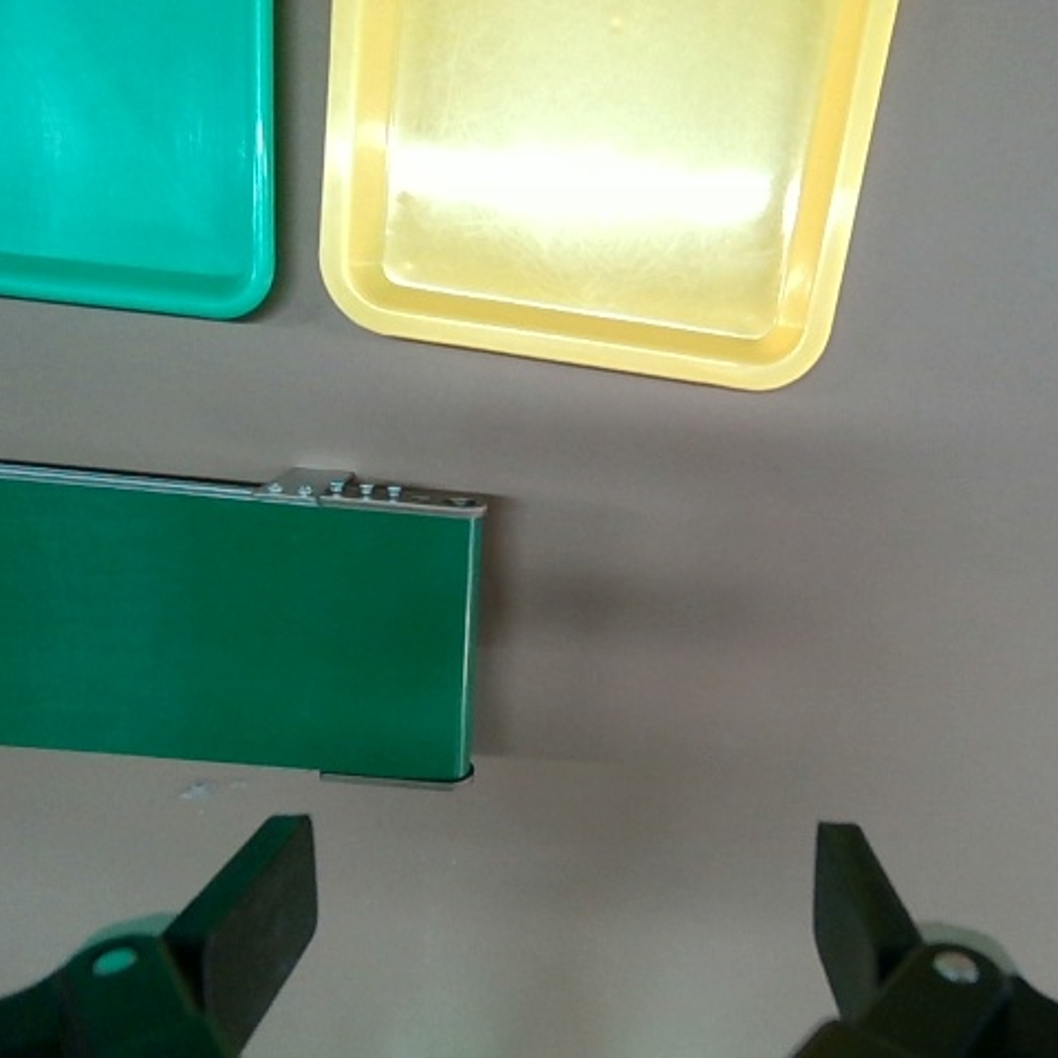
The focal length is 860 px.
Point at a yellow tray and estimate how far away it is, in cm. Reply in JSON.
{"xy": [571, 181], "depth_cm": 44.8}
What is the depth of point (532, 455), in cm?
49.0
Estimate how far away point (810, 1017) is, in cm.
60.3
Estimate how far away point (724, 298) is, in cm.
46.7
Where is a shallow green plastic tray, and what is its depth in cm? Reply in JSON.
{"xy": [98, 133], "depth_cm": 43.8}
